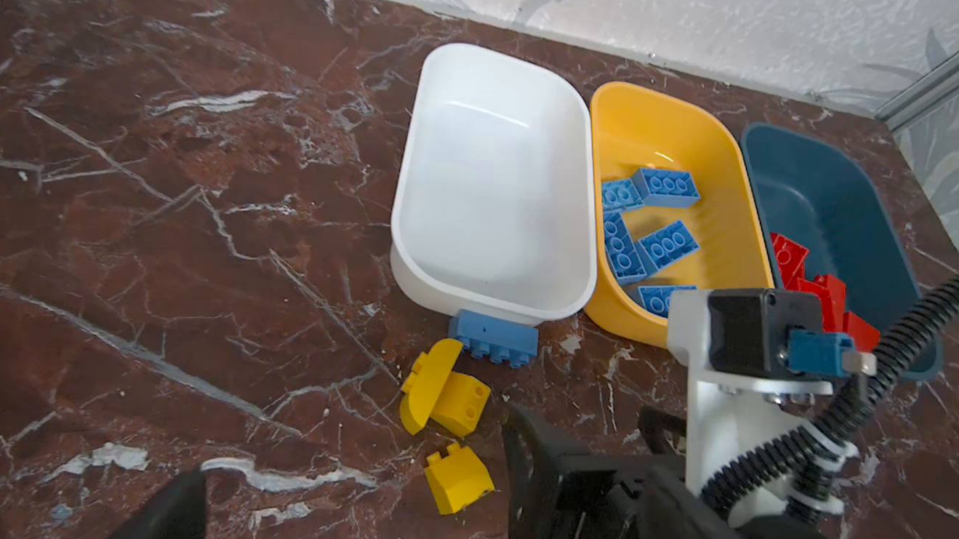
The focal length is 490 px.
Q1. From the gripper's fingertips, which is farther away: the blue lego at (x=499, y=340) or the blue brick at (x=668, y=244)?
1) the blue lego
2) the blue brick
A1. 2)

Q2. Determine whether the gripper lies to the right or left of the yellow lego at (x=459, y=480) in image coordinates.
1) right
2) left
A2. 2)

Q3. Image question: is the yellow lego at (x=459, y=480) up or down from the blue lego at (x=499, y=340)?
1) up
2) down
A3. 2)

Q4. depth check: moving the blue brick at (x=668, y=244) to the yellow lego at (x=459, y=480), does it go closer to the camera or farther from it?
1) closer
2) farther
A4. 1)

